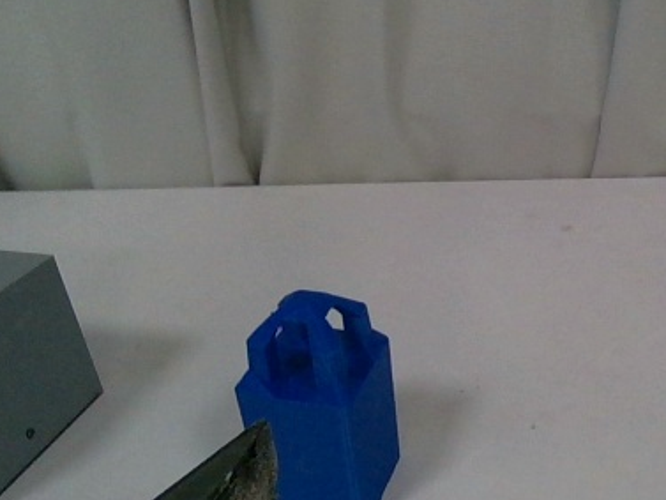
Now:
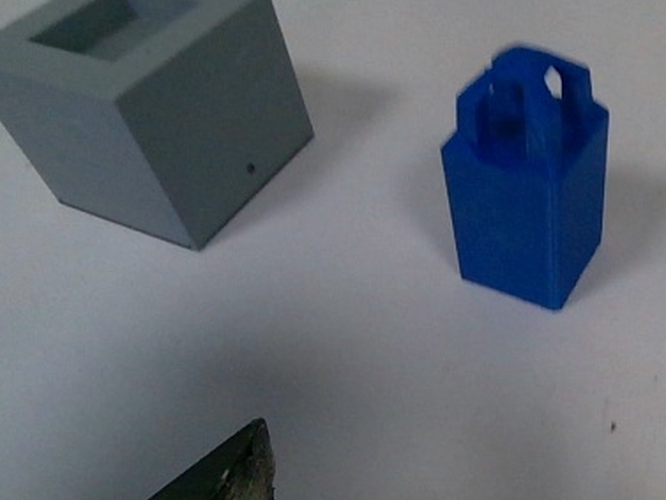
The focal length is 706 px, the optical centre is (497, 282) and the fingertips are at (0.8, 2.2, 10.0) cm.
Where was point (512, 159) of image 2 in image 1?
[303, 391]
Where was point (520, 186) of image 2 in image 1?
[313, 414]
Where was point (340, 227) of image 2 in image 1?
[132, 481]
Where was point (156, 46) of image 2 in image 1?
out of view
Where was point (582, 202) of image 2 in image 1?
[374, 422]
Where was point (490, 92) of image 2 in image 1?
[278, 333]
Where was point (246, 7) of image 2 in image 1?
[29, 275]
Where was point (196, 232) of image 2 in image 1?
out of view
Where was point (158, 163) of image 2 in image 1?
out of view
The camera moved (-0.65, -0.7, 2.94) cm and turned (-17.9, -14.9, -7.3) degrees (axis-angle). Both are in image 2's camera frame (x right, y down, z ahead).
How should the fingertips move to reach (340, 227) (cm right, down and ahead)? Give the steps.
Match in image 1: (132, 481)
Lens distortion: small, but the point shifts too little to triangulate reliably
Depth: about 32.3 cm
Right of the camera = (x - centre x) * depth / focal length = (340 - 497) * 32.3 / 706 = -7.2 cm
Down from the camera = (y - centre y) * depth / focal length = (227 - 282) * 32.3 / 706 = -2.5 cm
Offset = (right, down, depth) - fingertips = (-7.2, -2.5, 32.3) - (0.8, 2.2, 10.0) = (-8.0, -4.7, 22.3) cm
Would the fingertips close on that exact spot? no
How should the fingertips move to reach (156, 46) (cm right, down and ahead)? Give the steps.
Match in image 1: out of view, so can't triangulate
Depth: about 27.6 cm
Right of the camera: about -13.5 cm
Down from the camera: about -9.3 cm
Offset = (right, down, depth) - fingertips = (-13.5, -9.3, 27.6) - (0.8, 2.2, 10.0) = (-14.3, -11.5, 17.6) cm
Would the fingertips close on that exact spot? no
